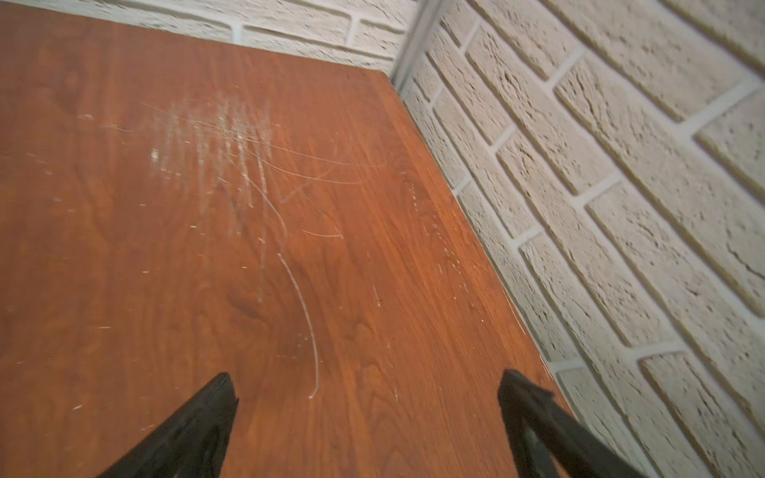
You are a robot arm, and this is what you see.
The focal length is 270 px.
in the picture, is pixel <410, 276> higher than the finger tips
Yes.
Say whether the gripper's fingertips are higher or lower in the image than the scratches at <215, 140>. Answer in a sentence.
The gripper's fingertips are lower in the image.
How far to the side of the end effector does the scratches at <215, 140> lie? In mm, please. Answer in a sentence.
With respect to the gripper tips, the lateral displacement of the scratches at <215, 140> is 168 mm to the left.
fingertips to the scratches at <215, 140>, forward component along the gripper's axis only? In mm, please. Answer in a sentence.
The remaining forward travel before the fingers are even with the scratches at <215, 140> is 238 mm.
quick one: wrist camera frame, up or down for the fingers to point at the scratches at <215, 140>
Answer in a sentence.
Aiming the end effector at the scratches at <215, 140> requires, in the camera image, a move up.
